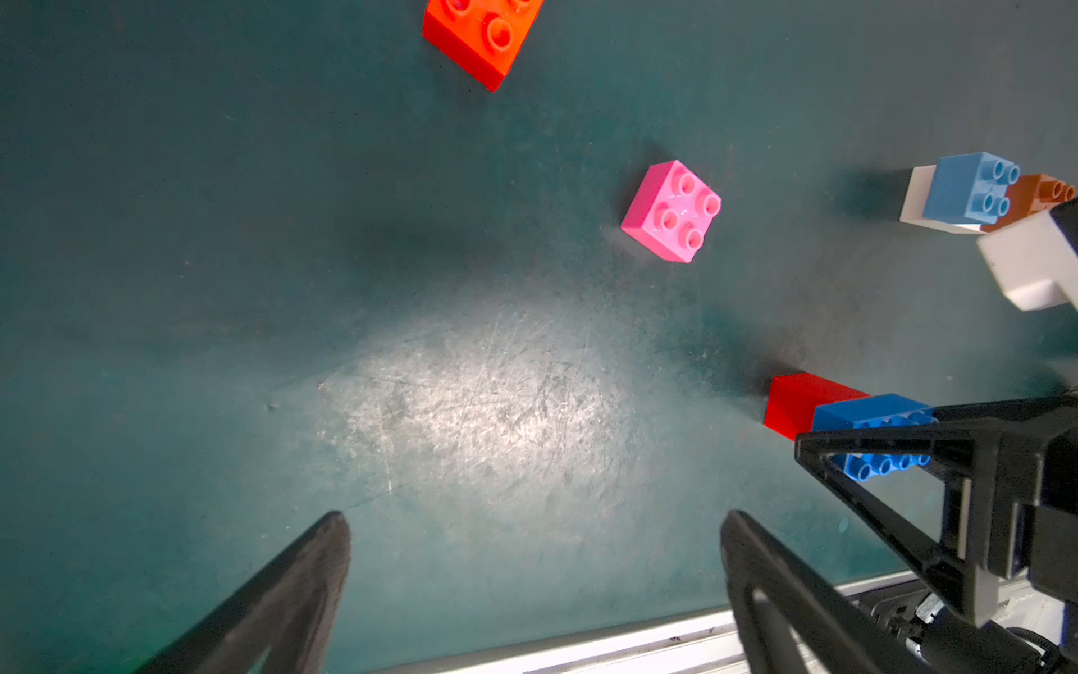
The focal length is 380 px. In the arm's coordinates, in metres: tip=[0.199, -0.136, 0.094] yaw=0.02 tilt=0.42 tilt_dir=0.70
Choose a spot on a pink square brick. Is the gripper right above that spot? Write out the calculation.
Pink square brick: pixel (675, 206)
Spot straight below the gripper: (474, 408)
Error right in the picture: about 0.088 m
Error up in the picture: about 0.084 m
Picture right, in the arm's axes = (cos(yaw), sin(yaw)) = (cos(0.02), sin(0.02)) = (1.000, 0.020)
Picture up, in the arm's axes = (-sin(yaw), cos(yaw)) = (-0.020, 1.000)
Move = error right * picture right + error up * picture up = 0.088 * (1.000, 0.020) + 0.084 * (-0.020, 1.000) = (0.086, 0.086) m
Goal = tip + move = (0.199, -0.136) + (0.086, 0.086) = (0.285, -0.050) m
Distance to move = sqrt(0.086^2 + 0.086^2) = 0.122 m
Lined up (within 0.02 m)? 0.122 >= 0.02, so no
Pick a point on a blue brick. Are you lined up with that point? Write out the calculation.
Blue brick: pixel (971, 181)
Spot straight below the gripper: (474, 408)
Error right in the picture: about 0.268 m
Error up in the picture: about 0.101 m
Picture right, in the arm's axes = (cos(yaw), sin(yaw)) = (cos(0.02), sin(0.02)) = (1.000, 0.020)
Picture up, in the arm's axes = (-sin(yaw), cos(yaw)) = (-0.020, 1.000)
Move = error right * picture right + error up * picture up = 0.268 * (1.000, 0.020) + 0.101 * (-0.020, 1.000) = (0.266, 0.106) m
Goal = tip + move = (0.199, -0.136) + (0.266, 0.106) = (0.465, -0.030) m
Distance to move = sqrt(0.266^2 + 0.106^2) = 0.286 m
Lined up (within 0.02 m)? 0.286 >= 0.02, so no
